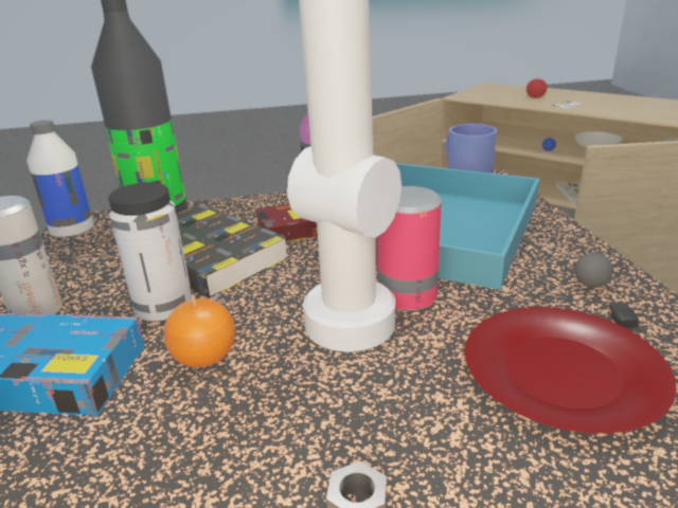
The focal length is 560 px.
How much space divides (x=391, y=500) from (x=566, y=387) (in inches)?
7.51

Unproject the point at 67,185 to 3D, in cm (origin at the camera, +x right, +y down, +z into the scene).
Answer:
(-38.4, -9.7, 78.6)

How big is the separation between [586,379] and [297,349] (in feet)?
0.873

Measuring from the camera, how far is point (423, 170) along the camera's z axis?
89.1 centimetres

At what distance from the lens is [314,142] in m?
0.475

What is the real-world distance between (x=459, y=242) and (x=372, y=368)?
0.279 meters

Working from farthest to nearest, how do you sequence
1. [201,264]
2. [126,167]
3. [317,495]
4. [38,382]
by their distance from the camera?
[126,167] → [201,264] → [38,382] → [317,495]

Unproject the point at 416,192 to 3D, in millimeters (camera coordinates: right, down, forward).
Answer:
(81, -65, 580)

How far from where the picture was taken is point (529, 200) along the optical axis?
749mm

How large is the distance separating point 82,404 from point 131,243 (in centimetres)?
16.0

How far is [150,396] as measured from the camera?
0.498m

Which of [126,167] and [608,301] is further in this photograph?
[126,167]

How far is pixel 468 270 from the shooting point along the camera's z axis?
638mm

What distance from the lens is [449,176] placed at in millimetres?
875

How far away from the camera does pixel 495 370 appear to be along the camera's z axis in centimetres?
49.3

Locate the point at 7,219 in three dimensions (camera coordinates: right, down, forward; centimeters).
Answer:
(-32.9, -3.4, 55.1)

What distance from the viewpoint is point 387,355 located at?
1.758 feet

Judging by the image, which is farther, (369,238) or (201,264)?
(201,264)

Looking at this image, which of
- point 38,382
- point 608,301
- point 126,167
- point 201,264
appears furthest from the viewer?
point 126,167

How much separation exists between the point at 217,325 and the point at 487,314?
0.921 feet

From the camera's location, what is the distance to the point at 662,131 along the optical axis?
5.795ft

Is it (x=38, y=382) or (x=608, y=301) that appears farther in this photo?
(x=608, y=301)
